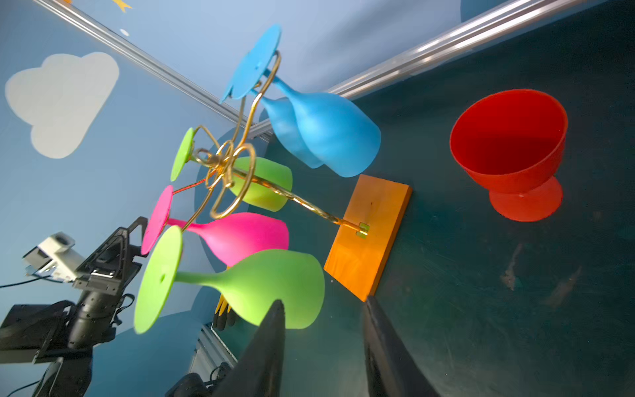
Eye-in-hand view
Centering the tool tip on the red cup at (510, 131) calls for a sideways translation of 20.8 cm to the right.
Looking through the camera, the red cup is about 24.3 cm away.
In the end effector's frame, the red cup's up/down displacement from the approach line is 2.9 cm up.
